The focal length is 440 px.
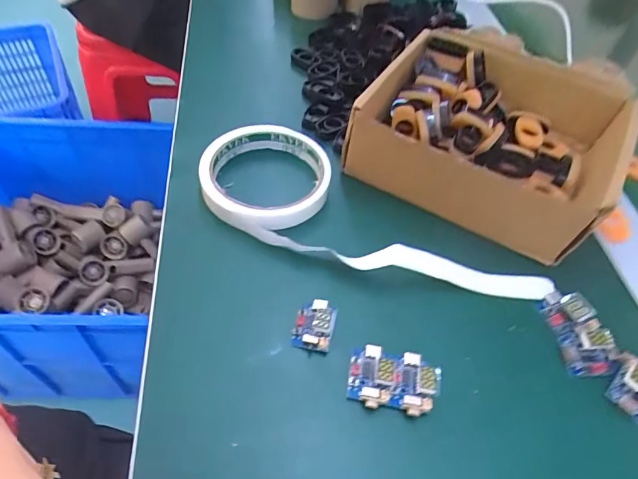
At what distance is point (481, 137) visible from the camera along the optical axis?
33.9 cm

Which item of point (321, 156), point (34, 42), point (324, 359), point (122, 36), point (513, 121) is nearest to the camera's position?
point (324, 359)

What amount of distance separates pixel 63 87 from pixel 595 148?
3.949ft

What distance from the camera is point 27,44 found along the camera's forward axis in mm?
1115

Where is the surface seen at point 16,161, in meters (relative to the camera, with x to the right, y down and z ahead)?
(-0.638, -0.164, 0.901)

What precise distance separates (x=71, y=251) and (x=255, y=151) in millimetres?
760

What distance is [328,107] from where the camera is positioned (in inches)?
14.85

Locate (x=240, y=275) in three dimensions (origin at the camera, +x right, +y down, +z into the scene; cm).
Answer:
(-5.0, 2.3, 27.7)

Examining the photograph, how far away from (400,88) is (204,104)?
2.136 ft

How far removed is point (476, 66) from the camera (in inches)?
14.24

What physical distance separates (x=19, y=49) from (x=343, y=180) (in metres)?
1.203

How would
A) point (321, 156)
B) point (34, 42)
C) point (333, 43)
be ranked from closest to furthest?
1. point (321, 156)
2. point (333, 43)
3. point (34, 42)

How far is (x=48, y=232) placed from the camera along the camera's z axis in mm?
891

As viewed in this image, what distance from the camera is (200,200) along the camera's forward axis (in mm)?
306

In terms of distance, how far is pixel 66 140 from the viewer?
898 millimetres

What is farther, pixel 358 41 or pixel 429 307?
pixel 358 41

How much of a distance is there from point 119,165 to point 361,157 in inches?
30.79

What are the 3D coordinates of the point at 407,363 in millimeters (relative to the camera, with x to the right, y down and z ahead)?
(48, 69, 242)

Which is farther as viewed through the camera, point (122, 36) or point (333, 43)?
point (122, 36)

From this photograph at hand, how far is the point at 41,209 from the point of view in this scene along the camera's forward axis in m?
0.961

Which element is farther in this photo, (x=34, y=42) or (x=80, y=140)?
(x=34, y=42)

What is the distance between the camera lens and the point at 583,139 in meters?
0.368

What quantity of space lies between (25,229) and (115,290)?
21.7 centimetres
